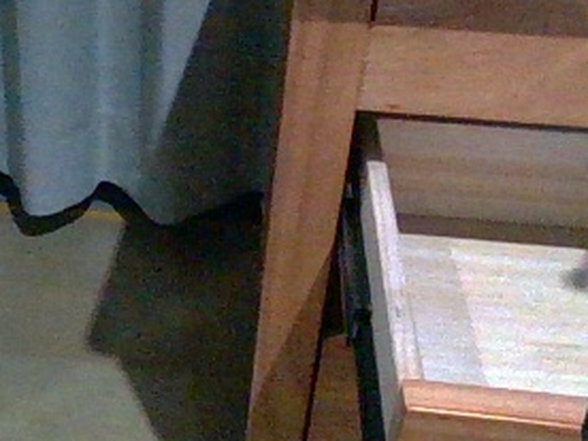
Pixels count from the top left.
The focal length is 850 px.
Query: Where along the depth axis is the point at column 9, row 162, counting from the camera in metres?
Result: 0.973 m
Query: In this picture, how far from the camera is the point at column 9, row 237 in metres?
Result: 0.995 m
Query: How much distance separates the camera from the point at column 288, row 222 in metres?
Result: 0.457 m
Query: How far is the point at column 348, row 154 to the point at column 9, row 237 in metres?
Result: 0.672 m
